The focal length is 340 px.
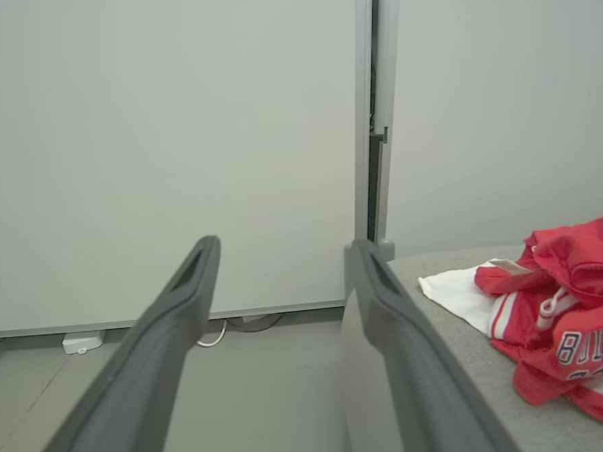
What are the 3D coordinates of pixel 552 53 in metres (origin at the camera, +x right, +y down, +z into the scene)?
(0.509, -0.350, 0.677)

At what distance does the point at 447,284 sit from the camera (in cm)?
41.1

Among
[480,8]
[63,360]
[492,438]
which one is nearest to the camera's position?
[492,438]

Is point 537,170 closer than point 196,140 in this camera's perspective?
No

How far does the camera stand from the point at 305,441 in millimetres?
610

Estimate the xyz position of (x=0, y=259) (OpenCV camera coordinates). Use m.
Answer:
(-0.709, 0.078, 0.735)

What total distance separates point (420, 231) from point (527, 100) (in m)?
0.354

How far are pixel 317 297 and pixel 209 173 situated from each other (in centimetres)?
40.9

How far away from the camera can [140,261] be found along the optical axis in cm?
77.4

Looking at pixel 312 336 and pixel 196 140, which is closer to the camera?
pixel 196 140

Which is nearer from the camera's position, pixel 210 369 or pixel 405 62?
pixel 405 62

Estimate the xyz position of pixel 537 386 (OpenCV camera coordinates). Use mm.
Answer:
(179, 122, 251)

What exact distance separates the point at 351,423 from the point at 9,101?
84.1 centimetres

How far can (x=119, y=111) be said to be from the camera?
0.644m

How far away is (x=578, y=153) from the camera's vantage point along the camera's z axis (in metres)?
0.770

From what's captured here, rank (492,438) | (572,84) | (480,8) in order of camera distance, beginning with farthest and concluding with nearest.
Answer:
1. (572,84)
2. (480,8)
3. (492,438)

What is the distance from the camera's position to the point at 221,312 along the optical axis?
845mm

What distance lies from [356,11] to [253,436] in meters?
0.822

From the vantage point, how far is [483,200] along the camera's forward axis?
79.8 cm

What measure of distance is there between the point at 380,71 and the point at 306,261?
0.446 metres

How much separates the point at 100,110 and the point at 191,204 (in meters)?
0.254

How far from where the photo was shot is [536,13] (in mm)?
645

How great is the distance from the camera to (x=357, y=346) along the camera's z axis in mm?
429
